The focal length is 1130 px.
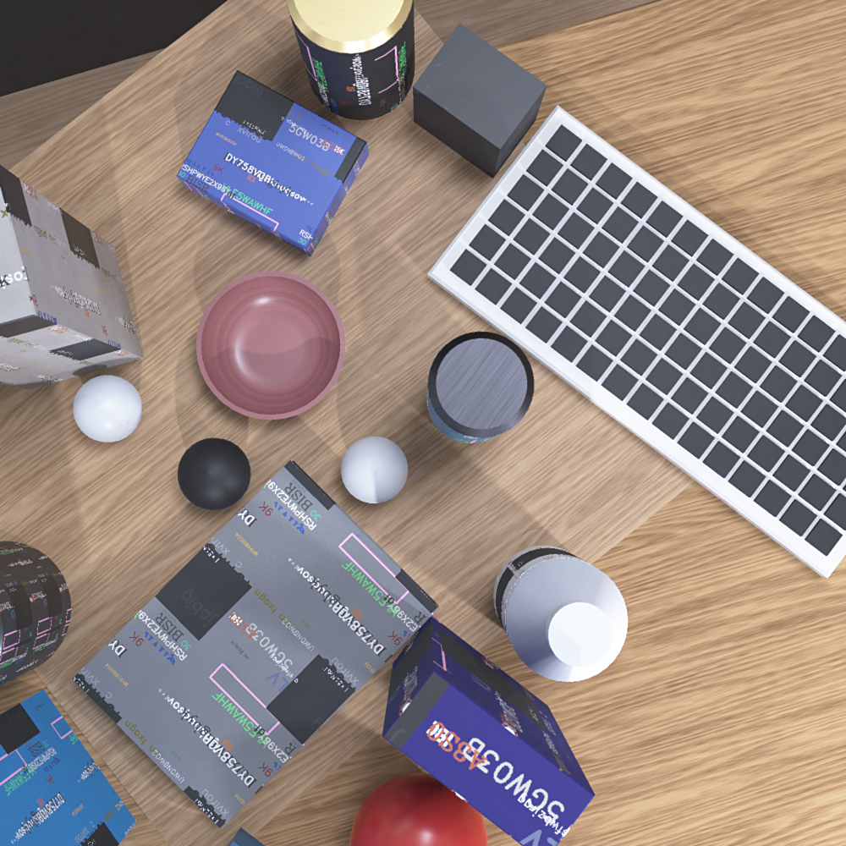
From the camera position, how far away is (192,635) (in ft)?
2.193

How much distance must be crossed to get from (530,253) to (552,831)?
337 millimetres

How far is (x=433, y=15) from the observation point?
4.347ft

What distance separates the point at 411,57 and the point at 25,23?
2.249 ft

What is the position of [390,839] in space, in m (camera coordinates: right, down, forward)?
(-0.018, 0.226, 0.615)

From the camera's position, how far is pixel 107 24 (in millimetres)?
1222

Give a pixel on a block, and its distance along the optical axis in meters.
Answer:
(476,100), 0.634 meters

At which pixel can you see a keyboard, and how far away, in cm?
[666,330], 67.7 cm

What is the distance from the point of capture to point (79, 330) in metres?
0.563

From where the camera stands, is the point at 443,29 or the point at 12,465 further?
the point at 443,29

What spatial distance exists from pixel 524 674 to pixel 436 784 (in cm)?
8.9

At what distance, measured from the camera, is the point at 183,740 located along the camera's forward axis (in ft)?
2.185

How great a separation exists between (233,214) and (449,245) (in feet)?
0.444

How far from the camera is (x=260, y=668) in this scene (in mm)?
668

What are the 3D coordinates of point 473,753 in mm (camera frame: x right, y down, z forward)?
(22, 145, 497)

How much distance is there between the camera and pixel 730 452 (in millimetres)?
674

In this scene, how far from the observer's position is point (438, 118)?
0.657 metres
